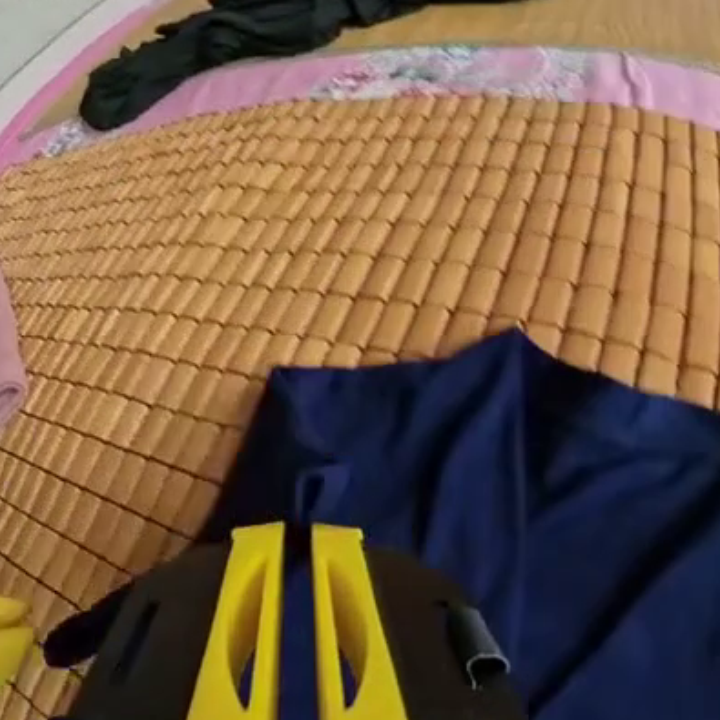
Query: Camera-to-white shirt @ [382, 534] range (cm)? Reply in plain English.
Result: I can't tell, because I don't see any white shirt.
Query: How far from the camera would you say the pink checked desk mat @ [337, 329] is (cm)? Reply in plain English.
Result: I don't see the pink checked desk mat anywhere in the frame.
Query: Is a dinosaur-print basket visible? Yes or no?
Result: no
